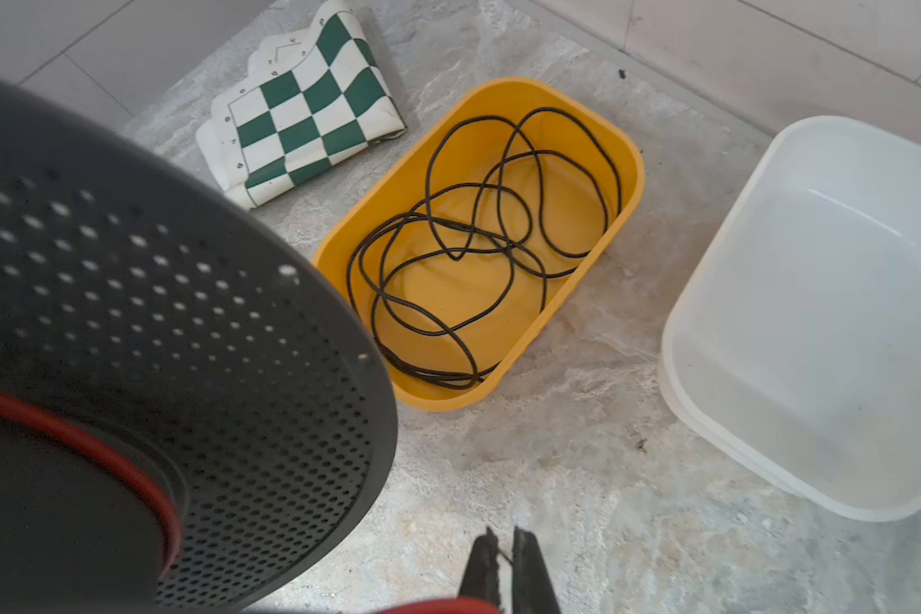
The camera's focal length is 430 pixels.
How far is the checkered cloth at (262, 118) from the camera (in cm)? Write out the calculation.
Actual size ≈ 19.2 cm
Edge pixels: (202, 149), (374, 62)
Size in the image = sqrt((374 - 202)^2 + (149 - 62)^2) = 193 px
Depth = focal length * actual size / size in the image = 430 * 19.2 / 193 = 42.8 cm
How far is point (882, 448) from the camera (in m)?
0.277
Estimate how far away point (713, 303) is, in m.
0.340
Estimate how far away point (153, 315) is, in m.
0.080
